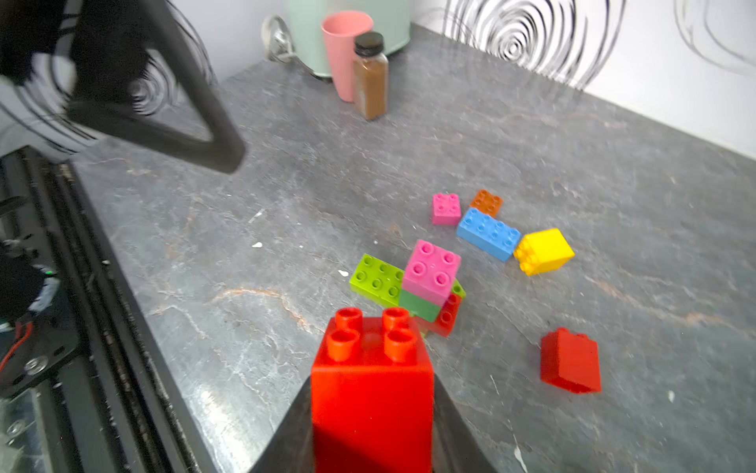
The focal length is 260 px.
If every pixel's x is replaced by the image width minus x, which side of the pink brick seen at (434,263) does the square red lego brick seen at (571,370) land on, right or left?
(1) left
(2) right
1
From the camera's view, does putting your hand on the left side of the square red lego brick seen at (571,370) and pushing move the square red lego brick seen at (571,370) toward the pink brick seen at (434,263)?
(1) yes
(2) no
2
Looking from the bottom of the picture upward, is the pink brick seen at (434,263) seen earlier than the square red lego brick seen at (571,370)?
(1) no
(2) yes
1
